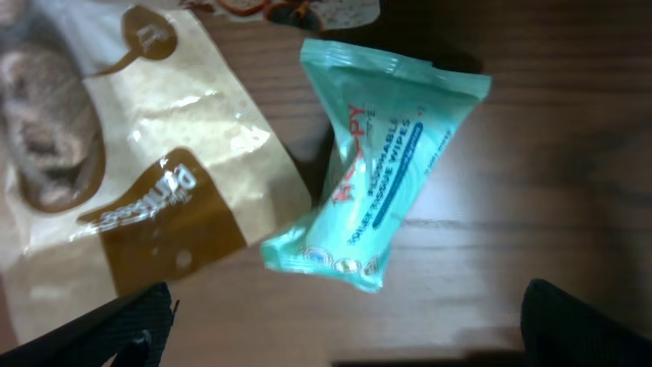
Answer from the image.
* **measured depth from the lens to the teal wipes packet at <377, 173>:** 133 mm
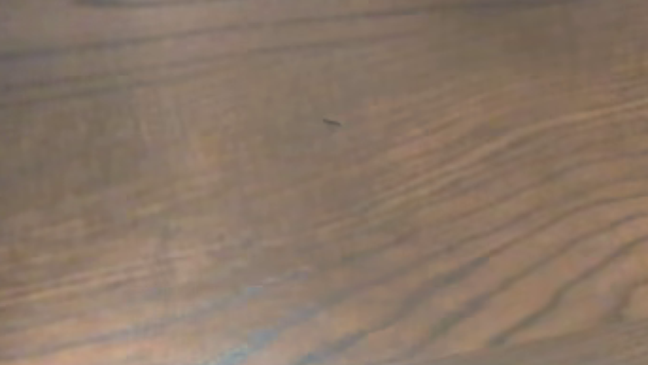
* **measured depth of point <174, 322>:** 356 mm
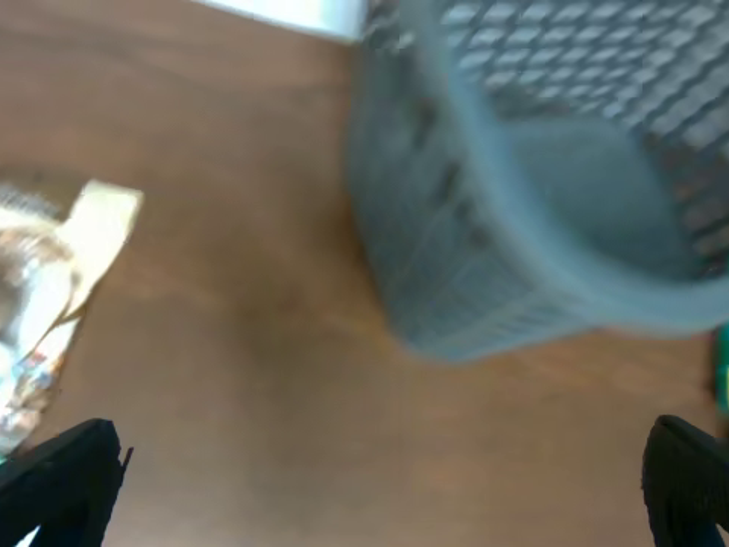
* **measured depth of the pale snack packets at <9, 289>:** 351 mm
